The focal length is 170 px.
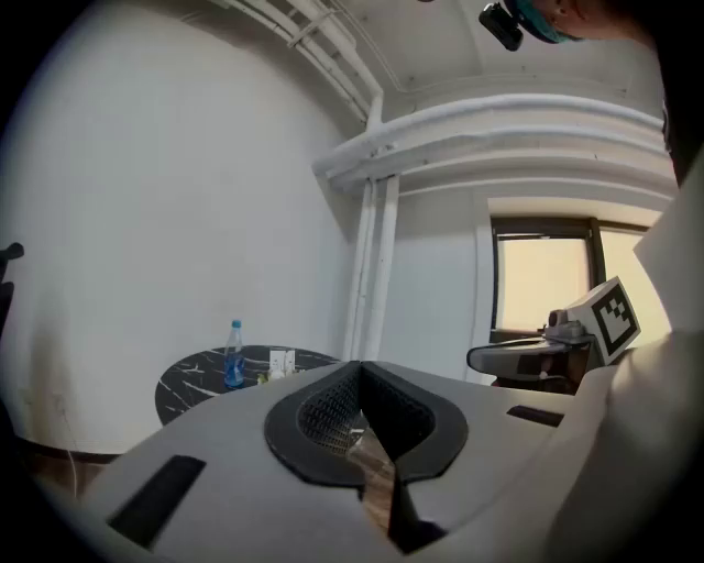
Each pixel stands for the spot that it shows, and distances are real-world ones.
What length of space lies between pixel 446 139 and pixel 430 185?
1.228ft

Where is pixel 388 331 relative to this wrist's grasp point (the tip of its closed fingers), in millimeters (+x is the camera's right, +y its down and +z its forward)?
(224, 295, 989)

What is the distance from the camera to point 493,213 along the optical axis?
3.284ft

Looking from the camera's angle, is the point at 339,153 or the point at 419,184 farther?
the point at 419,184

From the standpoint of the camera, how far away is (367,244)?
1089mm

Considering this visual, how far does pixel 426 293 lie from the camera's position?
100.7 centimetres

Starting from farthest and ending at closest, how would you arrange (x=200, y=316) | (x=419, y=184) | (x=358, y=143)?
(x=419, y=184), (x=358, y=143), (x=200, y=316)

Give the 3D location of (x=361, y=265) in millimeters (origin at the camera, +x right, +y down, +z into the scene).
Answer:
(42, -100, 1091)

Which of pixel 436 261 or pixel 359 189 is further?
pixel 359 189

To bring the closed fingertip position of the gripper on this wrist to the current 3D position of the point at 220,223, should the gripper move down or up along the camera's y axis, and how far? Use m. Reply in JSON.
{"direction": "up", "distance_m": 0.340}

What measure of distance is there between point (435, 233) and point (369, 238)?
446mm

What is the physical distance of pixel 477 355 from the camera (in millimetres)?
142

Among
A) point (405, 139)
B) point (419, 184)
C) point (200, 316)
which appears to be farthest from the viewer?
point (419, 184)

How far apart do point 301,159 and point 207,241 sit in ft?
2.780

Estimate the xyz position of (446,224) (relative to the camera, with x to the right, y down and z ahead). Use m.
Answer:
(0.603, -0.371, 0.993)

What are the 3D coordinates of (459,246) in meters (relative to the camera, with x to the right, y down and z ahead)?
(0.650, -0.212, 0.929)

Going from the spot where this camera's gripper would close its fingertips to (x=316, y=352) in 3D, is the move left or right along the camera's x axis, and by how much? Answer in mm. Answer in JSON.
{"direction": "left", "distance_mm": 230}

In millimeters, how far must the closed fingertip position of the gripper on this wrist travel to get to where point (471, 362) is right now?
128

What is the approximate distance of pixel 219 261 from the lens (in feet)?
2.277

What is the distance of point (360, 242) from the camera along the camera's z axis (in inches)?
44.19

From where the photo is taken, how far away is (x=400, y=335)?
1047mm

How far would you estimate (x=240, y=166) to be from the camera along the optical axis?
0.706 m

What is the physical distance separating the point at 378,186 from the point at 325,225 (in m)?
0.511

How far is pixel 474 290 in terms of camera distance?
0.846m

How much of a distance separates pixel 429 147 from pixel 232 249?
1.241 meters

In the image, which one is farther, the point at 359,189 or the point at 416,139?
the point at 359,189

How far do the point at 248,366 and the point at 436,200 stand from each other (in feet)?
4.793
